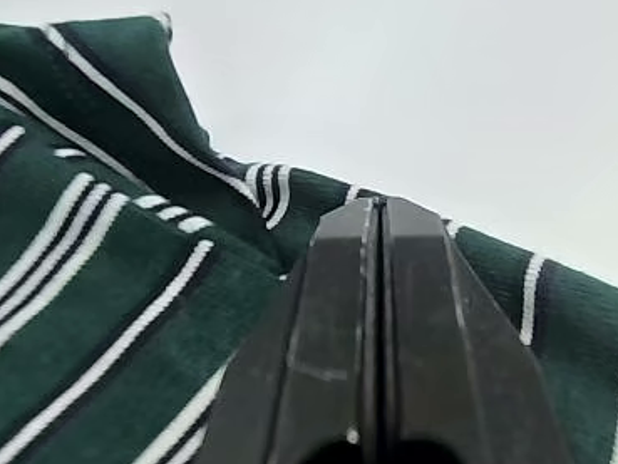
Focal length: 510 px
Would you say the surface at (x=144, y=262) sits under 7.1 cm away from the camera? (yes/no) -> no
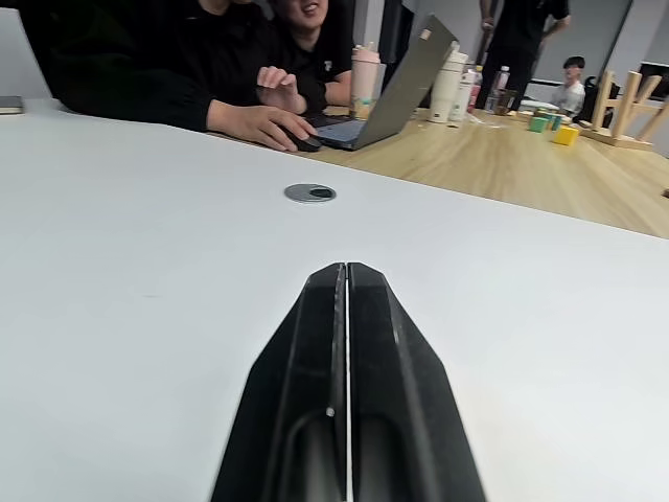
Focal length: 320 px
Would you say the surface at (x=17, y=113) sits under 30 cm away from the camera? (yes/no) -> no
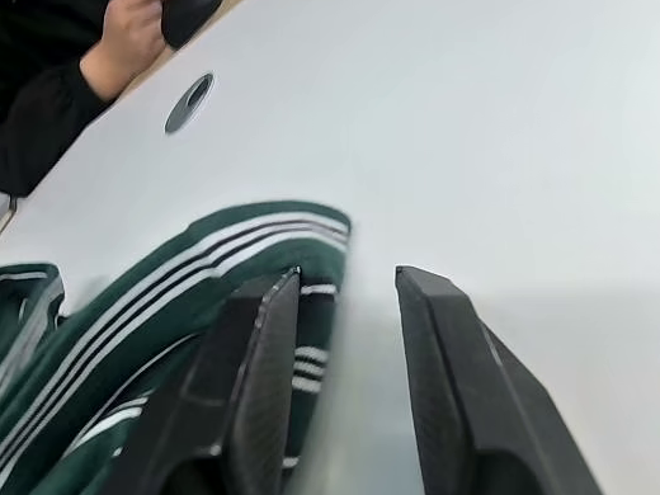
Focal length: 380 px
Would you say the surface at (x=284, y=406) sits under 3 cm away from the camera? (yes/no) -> no
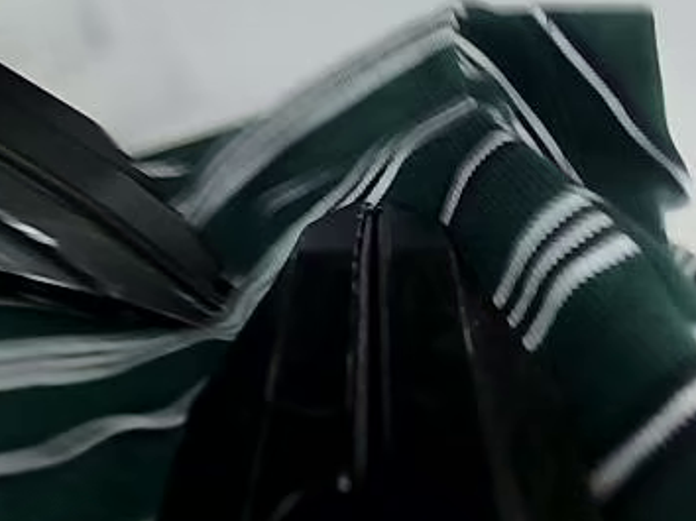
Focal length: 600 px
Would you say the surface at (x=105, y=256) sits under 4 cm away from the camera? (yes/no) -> no
